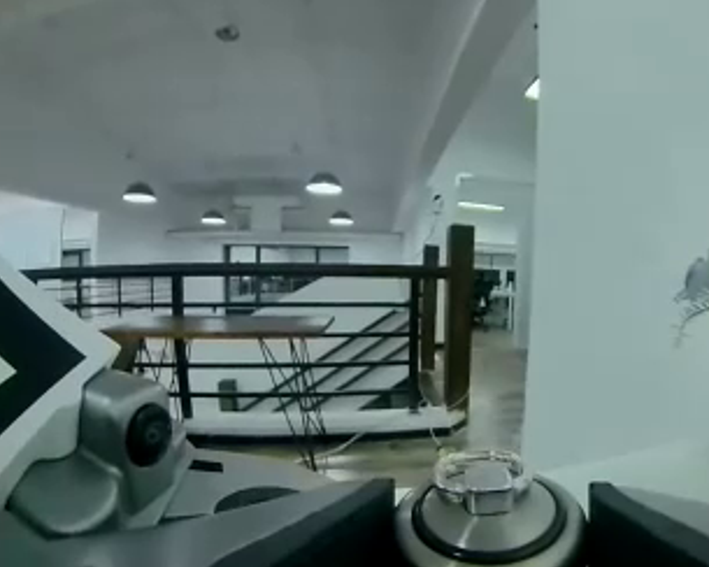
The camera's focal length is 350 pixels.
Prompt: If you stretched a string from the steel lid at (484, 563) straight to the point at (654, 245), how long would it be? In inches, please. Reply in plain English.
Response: 21 inches

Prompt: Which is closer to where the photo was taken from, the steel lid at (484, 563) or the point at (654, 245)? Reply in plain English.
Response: Closer: the steel lid at (484, 563)

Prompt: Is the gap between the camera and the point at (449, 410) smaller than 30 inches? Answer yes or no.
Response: No.

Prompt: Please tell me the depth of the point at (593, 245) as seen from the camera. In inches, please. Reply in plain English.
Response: I'd say 22 inches.

